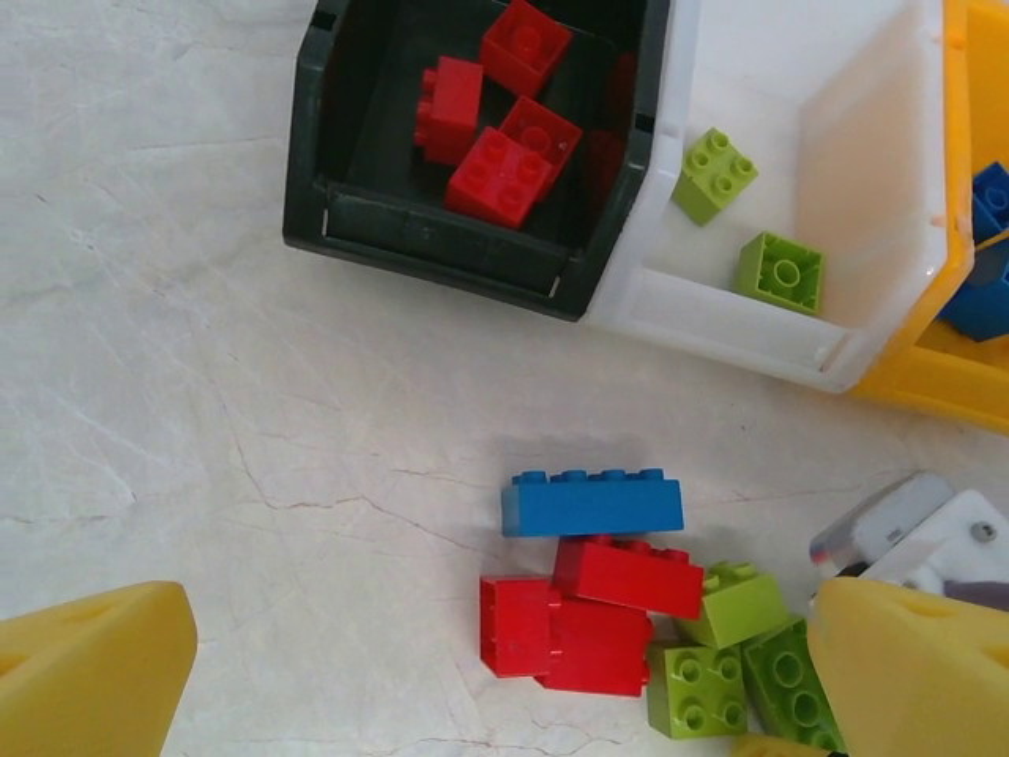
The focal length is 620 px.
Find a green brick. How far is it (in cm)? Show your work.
Location: (716, 172)
Endpoints: (679, 206), (735, 150)
Size in pixels = √((735 - 679)² + (206 - 150)²) = 79 px
Physical size ≈ 3.7 cm
Depth = focal length × physical size / size in pixels = 620 × 3.7 / 79 = 29.0 cm
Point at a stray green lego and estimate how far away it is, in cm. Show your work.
Location: (779, 272)
Endpoints: (739, 258), (820, 284)
Size in pixels = √((820 - 739)² + (284 - 258)²) = 85 px
Physical size ≈ 3.8 cm
Depth = focal length × physical size / size in pixels = 620 × 3.8 / 85 = 27.7 cm
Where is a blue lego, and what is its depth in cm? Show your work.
Location: (576, 503)
Endpoints: (591, 475), (593, 533)
Size in pixels = √((593 - 591)² + (533 - 475)²) = 58 px
Physical size ≈ 2.1 cm
Depth = focal length × physical size / size in pixels = 620 × 2.1 / 58 = 22.4 cm
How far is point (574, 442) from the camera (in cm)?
26.5
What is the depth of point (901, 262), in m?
0.241
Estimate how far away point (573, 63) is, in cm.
30.9
